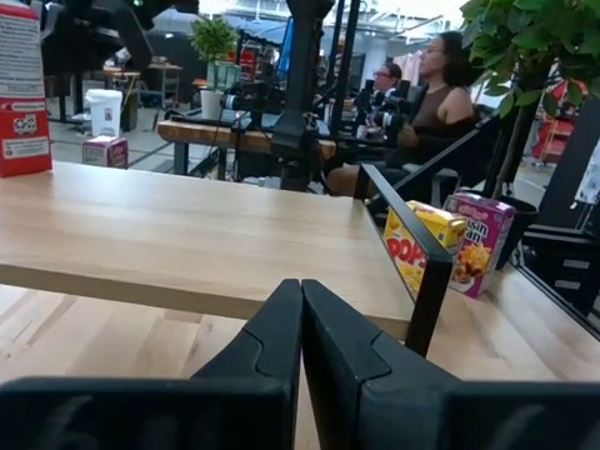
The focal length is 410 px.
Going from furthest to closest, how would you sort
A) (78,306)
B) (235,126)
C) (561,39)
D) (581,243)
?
(235,126) > (581,243) > (561,39) > (78,306)

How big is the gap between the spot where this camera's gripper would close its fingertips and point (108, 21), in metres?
0.349

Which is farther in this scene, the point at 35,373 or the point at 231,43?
the point at 231,43

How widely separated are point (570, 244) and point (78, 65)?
0.838 metres

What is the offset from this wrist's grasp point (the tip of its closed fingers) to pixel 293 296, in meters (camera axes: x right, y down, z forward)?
(-0.003, -0.004, -0.019)

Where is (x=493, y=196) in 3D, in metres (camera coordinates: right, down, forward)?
(0.318, -0.046, 0.695)

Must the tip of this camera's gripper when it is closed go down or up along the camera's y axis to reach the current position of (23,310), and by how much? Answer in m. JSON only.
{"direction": "down", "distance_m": 0.066}

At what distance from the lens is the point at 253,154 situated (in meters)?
2.028

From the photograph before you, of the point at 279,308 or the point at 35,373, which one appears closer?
the point at 279,308

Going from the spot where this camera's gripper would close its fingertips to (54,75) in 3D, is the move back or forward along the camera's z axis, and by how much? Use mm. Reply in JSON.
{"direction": "forward", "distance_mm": 248}

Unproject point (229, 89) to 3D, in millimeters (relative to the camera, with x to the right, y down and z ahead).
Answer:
(-335, -637, 1883)

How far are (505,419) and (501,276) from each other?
66.8cm

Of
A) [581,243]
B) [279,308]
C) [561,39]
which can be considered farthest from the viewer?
[581,243]

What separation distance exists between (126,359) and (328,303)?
1.042ft

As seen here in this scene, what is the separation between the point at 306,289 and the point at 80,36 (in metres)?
0.370

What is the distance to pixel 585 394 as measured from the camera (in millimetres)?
37

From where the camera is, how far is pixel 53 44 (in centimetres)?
34.6

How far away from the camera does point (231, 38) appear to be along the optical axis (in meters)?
1.852

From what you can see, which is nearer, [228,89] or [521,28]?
[521,28]

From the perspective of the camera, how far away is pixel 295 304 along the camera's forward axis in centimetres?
8.7

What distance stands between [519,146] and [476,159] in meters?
0.107

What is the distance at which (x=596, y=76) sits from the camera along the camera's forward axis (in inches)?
20.47

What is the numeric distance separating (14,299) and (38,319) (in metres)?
0.051

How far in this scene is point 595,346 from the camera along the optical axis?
1.583 feet

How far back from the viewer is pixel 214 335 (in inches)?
15.65

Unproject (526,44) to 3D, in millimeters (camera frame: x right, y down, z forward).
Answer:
(270, -216, 506)

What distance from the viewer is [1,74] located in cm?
26.7
